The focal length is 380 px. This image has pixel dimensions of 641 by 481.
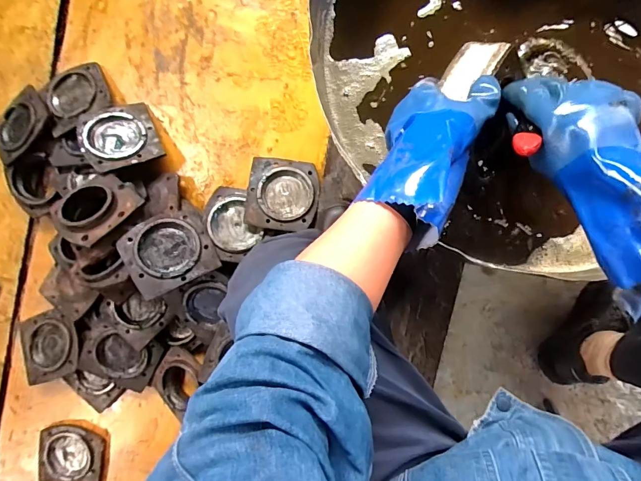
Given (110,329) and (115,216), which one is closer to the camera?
(115,216)

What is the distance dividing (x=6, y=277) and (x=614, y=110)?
4.684 ft

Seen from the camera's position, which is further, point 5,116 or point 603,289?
point 5,116

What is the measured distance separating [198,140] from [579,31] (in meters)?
0.774

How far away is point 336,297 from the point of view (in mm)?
283

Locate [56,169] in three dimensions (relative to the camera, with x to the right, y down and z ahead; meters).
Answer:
(-0.646, -0.176, 1.022)

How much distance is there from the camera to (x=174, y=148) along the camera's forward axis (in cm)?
94.8

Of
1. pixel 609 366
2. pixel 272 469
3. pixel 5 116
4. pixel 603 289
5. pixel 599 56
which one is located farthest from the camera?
pixel 5 116

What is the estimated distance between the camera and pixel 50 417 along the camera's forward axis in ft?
3.907

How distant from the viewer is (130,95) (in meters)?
0.974

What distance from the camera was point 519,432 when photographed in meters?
0.320

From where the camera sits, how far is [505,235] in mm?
468

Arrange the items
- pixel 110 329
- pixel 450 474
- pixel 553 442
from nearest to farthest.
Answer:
pixel 450 474 → pixel 553 442 → pixel 110 329

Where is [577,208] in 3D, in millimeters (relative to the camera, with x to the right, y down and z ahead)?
(232, -29, 319)

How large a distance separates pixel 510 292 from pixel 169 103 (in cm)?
88.0

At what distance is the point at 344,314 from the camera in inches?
11.02

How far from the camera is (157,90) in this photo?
0.957m

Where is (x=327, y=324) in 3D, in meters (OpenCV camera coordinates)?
(0.006, 0.059, 0.268)

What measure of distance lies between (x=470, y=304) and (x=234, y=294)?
55.2 centimetres

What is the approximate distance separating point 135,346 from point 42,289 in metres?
0.397

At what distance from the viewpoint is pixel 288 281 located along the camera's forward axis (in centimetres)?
28.7

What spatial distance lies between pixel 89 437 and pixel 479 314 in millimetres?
1063

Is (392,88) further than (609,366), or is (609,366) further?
(609,366)
